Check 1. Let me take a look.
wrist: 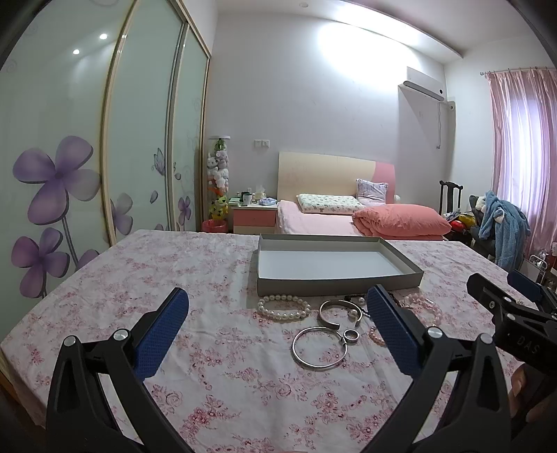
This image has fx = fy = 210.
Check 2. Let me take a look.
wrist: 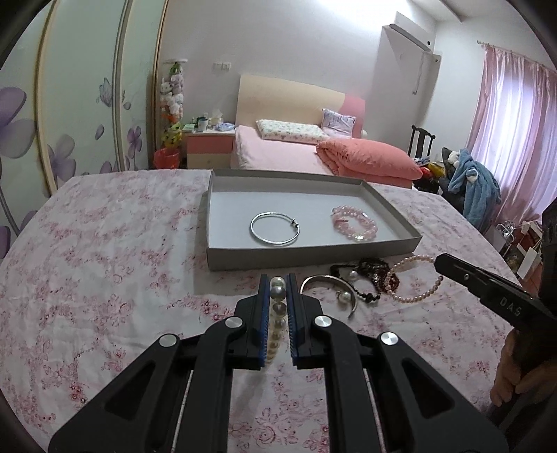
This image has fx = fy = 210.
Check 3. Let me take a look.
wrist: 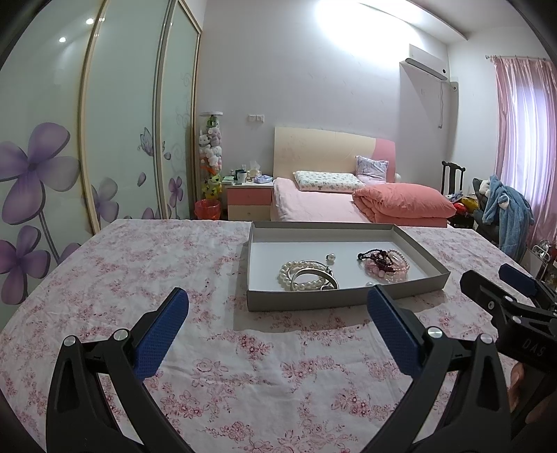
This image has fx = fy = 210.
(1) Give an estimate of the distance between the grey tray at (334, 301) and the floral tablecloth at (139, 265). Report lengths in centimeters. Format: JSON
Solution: {"estimate_cm": 31.5}
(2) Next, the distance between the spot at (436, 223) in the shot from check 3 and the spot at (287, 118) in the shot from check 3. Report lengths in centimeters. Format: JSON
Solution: {"estimate_cm": 176.7}
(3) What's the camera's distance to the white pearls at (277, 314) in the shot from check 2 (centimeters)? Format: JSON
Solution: {"estimate_cm": 11.7}
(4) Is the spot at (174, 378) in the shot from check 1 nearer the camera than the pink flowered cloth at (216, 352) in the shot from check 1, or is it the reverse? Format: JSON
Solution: {"estimate": "spot at (174, 378) in the shot from check 1"}
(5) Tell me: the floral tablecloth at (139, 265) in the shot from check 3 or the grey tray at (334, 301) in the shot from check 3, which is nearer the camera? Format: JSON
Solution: {"estimate": "grey tray"}
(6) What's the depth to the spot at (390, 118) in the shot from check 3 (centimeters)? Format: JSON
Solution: {"estimate_cm": 213.7}
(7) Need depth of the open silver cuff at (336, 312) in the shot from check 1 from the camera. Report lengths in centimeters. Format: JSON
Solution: {"estimate_cm": 30.4}
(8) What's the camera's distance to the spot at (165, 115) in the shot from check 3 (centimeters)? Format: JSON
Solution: {"estimate_cm": 134.5}
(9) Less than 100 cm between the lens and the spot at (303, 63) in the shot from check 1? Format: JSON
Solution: {"estimate": false}
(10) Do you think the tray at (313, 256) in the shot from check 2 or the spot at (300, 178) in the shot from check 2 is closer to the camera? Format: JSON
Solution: {"estimate": "tray at (313, 256) in the shot from check 2"}
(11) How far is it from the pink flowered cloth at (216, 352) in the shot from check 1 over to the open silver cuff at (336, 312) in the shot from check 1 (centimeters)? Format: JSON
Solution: {"estimate_cm": 18.6}
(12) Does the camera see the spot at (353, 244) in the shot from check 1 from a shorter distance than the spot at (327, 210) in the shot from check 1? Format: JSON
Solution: {"estimate": true}
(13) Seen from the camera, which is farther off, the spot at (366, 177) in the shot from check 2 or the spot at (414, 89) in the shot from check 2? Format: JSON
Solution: {"estimate": "spot at (414, 89) in the shot from check 2"}
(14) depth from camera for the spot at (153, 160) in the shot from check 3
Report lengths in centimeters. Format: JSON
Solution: {"estimate_cm": 129.8}
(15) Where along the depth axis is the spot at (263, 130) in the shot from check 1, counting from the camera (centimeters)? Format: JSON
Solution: {"estimate_cm": 225.0}
